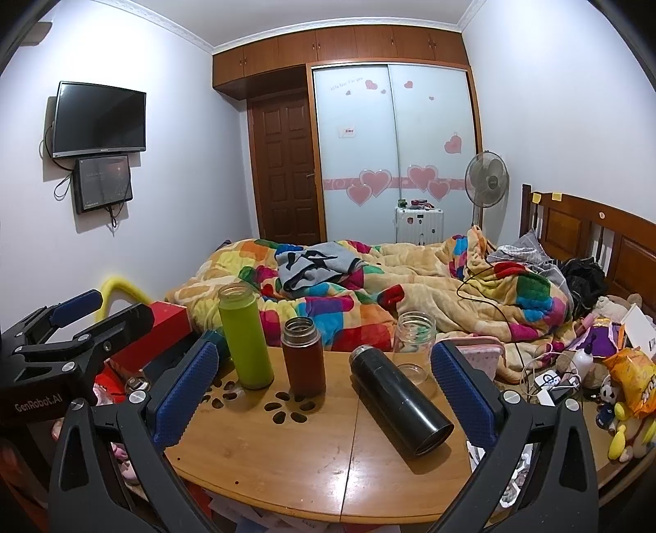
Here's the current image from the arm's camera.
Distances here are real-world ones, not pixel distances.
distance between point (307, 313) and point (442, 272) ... 0.63 m.
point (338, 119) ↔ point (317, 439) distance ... 2.34 m.
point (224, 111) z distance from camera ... 2.25 m.
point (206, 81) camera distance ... 1.79 m.
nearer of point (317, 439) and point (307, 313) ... Point (317, 439).
